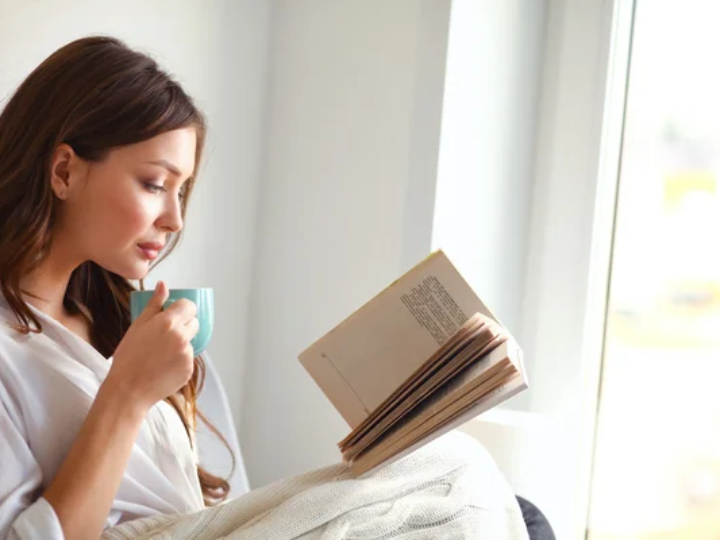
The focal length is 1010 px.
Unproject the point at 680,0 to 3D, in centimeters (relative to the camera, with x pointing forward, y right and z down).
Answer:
(217, 68, -58)

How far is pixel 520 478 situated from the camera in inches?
74.5

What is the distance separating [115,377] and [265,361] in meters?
0.99

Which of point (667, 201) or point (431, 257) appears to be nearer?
point (431, 257)

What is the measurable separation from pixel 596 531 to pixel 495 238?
0.70m

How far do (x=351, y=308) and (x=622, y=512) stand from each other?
77cm

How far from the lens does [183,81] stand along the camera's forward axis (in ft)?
6.40

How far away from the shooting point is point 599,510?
230 cm

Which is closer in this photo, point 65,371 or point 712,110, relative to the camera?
point 65,371

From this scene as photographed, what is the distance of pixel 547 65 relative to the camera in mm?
2315

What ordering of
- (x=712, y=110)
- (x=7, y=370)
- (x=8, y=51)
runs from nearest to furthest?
(x=7, y=370)
(x=8, y=51)
(x=712, y=110)

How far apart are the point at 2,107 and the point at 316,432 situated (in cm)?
96

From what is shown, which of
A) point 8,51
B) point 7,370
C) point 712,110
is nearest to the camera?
point 7,370

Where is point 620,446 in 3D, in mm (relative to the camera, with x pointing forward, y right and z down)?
(2273, 583, 394)

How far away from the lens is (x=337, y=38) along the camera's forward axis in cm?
216

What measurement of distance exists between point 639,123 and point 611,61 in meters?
0.15

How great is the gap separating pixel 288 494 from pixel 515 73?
129 centimetres

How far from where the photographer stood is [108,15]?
1.77 m

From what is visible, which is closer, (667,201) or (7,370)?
(7,370)

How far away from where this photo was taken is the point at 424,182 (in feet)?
6.67

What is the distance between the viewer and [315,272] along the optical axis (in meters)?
2.18

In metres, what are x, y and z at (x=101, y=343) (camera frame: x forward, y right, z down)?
(1.59, -0.41, 0.12)

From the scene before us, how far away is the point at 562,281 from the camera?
2.32m
